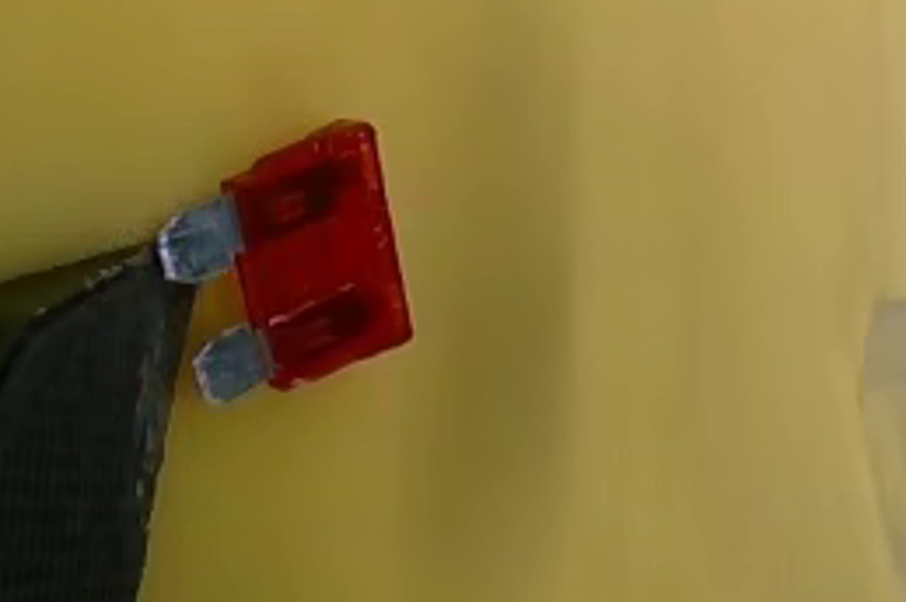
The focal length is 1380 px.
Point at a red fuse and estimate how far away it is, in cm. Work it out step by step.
Position in the image: (299, 222)
Edges: (256, 164), (325, 377)
Apparent size = √((325 − 256)² + (377 − 164)²) = 224 px
Real size ≈ 1.7 cm
Depth = focal length × real size / apparent size = 1380 × 1.7 / 224 = 10.5 cm
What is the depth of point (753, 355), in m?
0.23
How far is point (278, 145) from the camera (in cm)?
11.4
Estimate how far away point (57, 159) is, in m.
0.09
